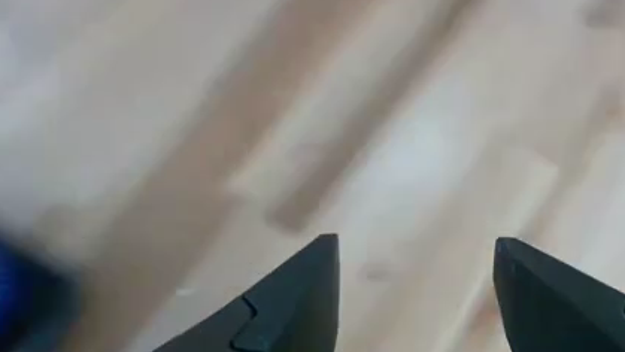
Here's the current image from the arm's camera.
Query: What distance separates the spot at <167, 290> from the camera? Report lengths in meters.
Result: 0.227
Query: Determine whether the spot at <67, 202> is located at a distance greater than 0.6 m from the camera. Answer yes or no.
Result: No.
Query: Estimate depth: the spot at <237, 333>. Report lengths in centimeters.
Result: 6.5
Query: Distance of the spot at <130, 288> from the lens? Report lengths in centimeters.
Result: 22.7
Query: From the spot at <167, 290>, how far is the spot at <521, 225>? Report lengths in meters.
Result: 0.175
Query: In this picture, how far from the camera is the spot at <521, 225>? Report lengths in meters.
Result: 0.240
